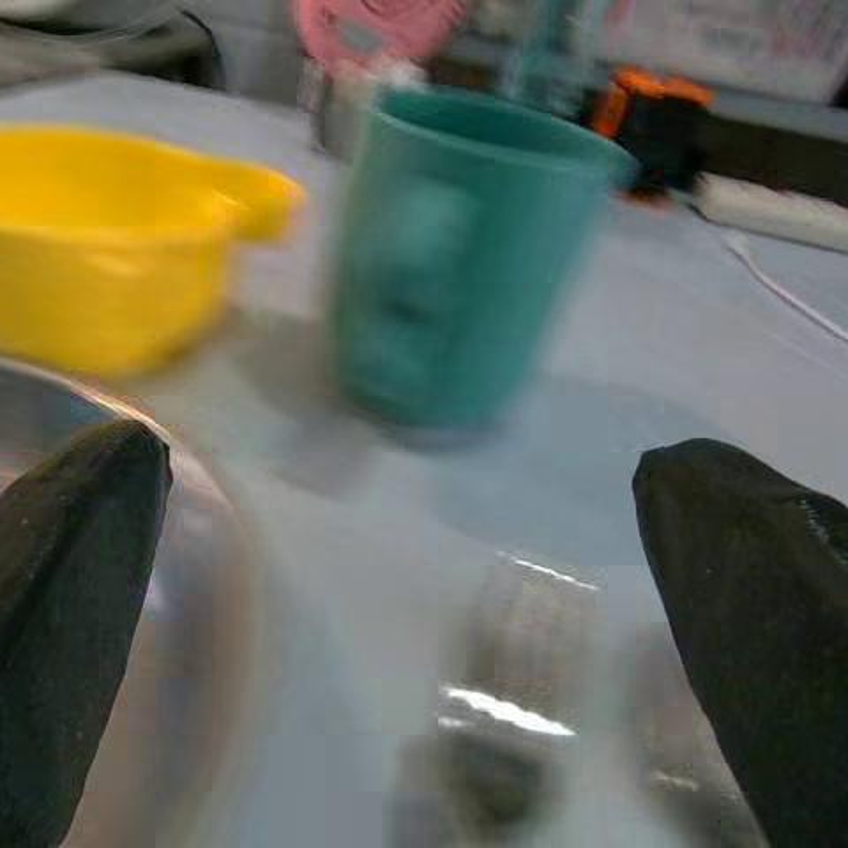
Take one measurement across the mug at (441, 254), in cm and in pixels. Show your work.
True size ≈ 6.7 cm
Edge pixels: (345, 209), (556, 308)
Apparent size = √((556 - 345)² + (308 - 209)²) = 233 px
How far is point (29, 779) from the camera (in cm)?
6.2
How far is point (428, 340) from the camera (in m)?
0.205
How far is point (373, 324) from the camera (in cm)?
21.0
